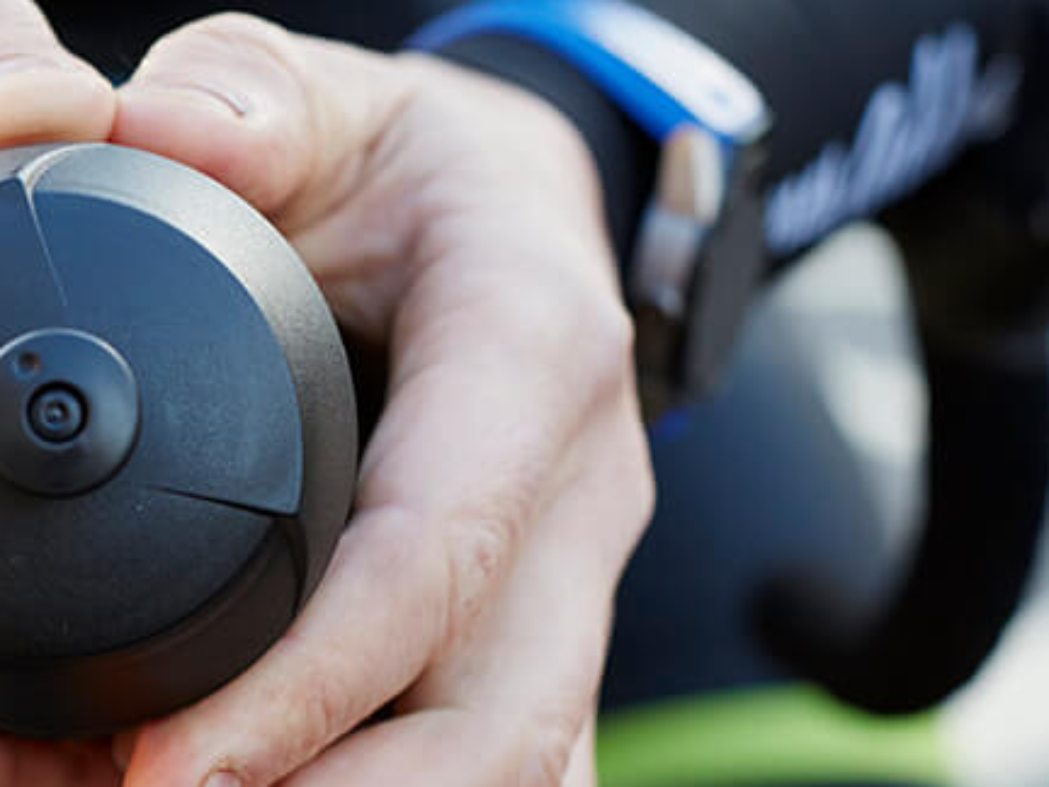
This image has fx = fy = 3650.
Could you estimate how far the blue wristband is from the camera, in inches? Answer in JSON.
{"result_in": 22.8}

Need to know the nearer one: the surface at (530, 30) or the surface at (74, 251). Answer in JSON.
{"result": "surface at (74, 251)"}

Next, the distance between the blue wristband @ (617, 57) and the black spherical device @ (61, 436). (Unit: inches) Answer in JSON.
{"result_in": 7.5}

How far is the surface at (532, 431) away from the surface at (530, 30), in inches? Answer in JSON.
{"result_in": 5.0}

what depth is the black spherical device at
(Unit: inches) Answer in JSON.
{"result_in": 16.7}

